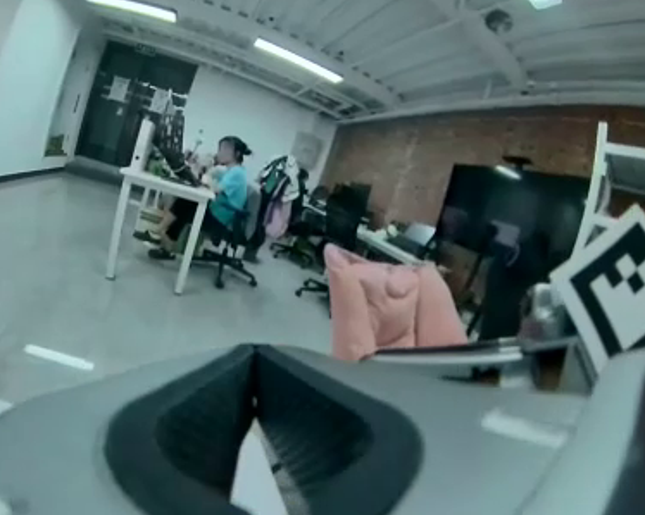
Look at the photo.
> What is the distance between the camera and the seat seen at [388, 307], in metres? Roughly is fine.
0.7 m.
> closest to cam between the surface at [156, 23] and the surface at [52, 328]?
The surface at [52, 328].
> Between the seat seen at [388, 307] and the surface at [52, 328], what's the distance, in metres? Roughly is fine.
1.4 m.
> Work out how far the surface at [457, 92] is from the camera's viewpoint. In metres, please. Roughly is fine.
2.8 m.
